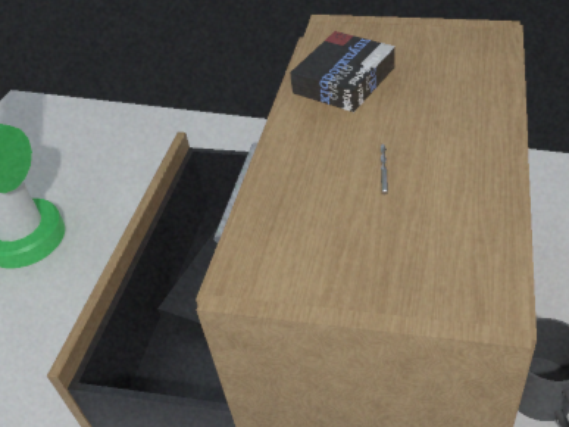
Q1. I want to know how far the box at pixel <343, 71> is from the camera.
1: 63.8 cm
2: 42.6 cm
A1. 1

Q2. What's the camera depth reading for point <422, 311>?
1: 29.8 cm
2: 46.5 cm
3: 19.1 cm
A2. 2

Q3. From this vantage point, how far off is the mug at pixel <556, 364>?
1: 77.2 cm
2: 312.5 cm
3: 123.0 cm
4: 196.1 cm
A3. 1

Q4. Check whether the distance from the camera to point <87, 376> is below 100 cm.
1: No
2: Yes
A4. 2

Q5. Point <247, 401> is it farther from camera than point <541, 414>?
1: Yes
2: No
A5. 2

